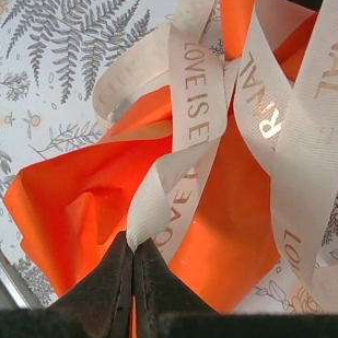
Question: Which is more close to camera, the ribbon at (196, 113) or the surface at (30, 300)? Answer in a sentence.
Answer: In the depth comparison of the ribbon at (196, 113) and the surface at (30, 300), the closer one is the ribbon at (196, 113).

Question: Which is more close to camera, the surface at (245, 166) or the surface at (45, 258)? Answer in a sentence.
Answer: In the depth comparison of the surface at (245, 166) and the surface at (45, 258), the closer one is the surface at (245, 166).

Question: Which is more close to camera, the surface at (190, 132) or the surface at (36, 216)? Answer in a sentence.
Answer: In the depth comparison of the surface at (190, 132) and the surface at (36, 216), the closer one is the surface at (190, 132).

